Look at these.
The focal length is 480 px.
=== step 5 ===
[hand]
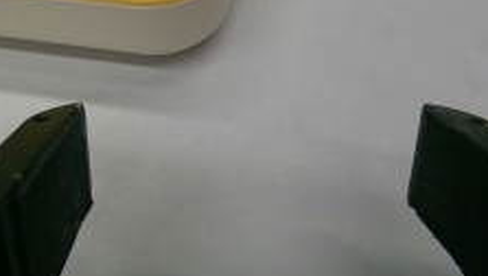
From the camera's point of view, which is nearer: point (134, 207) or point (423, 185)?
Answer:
Point (423, 185)
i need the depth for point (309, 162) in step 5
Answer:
13.3 cm
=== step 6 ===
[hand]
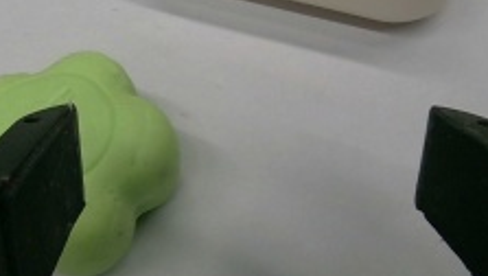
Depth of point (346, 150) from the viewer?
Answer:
16.0 cm
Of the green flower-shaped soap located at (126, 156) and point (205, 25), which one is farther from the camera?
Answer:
Point (205, 25)
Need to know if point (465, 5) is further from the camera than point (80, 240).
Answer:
Yes
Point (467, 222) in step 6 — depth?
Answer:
8.7 cm
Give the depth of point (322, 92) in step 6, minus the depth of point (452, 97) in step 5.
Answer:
2.3 cm
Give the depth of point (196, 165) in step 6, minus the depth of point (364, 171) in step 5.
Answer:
2.5 cm
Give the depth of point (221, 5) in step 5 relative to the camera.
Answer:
14.2 cm
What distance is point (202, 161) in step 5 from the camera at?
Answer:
13.2 cm
